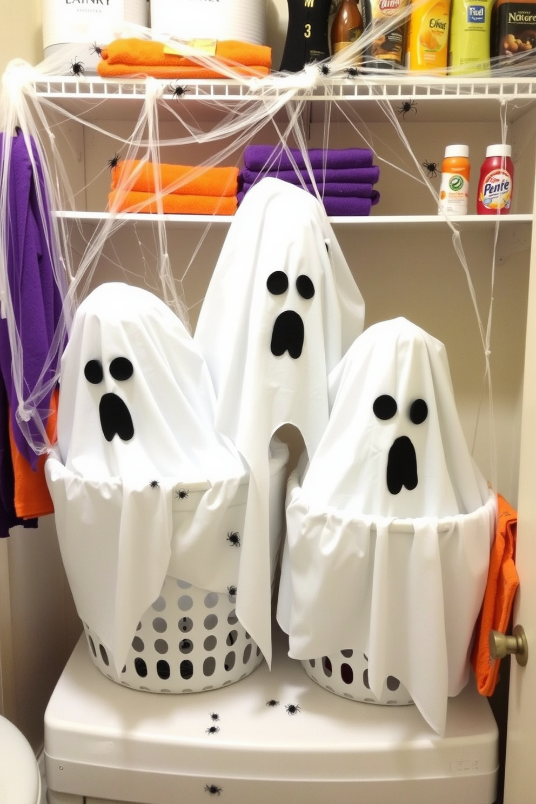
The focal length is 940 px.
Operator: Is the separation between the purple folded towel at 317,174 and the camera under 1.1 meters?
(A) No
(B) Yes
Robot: A
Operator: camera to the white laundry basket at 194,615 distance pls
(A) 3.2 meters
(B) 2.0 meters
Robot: B
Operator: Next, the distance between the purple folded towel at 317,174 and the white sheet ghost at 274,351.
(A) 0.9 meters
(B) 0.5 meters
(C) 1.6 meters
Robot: B
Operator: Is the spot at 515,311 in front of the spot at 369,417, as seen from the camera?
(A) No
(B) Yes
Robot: A
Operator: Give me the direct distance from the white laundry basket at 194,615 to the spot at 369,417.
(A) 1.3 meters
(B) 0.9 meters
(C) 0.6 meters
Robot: C
